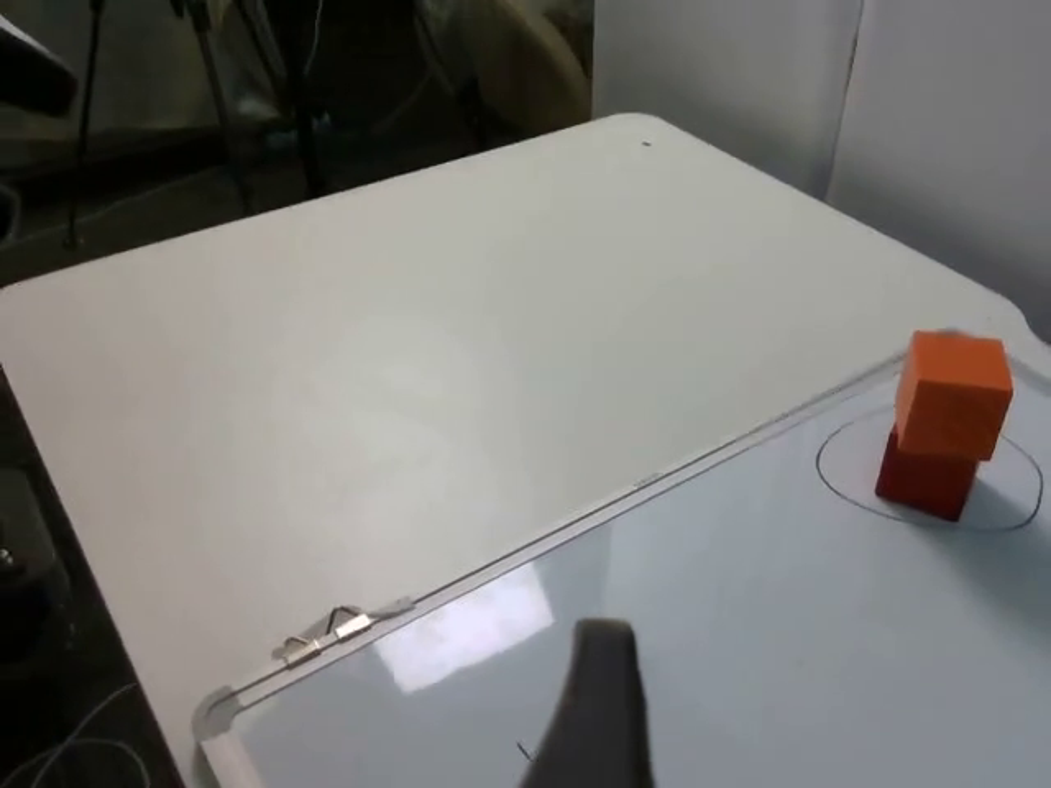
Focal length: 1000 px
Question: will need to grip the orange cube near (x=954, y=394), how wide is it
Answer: In reality, the orange cube near (x=954, y=394) is 0.060 m wide.

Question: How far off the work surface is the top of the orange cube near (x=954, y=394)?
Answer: Measured up from the work surface, the highest point of the orange cube near (x=954, y=394) is at 0.108 m.

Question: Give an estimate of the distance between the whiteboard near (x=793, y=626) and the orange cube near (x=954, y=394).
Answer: Going straight from the whiteboard near (x=793, y=626) to the orange cube near (x=954, y=394) covers 0.152 m.

